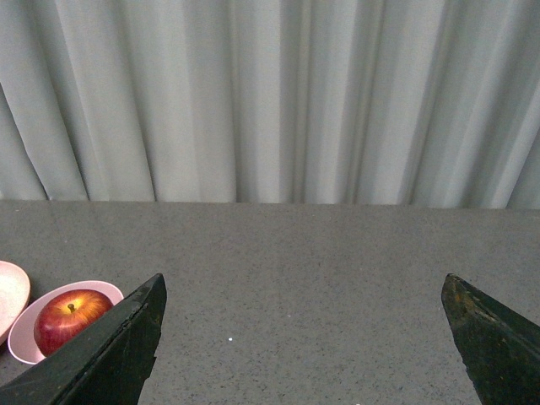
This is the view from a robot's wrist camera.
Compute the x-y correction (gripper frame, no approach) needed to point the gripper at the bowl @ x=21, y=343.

Move the gripper 29.2 centimeters left and 25.6 centimeters down.

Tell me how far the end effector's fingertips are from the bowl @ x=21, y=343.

Distance is 42.5 centimeters.

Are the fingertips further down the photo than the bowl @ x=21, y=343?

No.

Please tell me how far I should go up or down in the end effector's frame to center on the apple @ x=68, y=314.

You'd move 20.2 centimeters down.

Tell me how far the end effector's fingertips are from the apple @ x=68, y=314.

Distance is 34.3 centimeters.

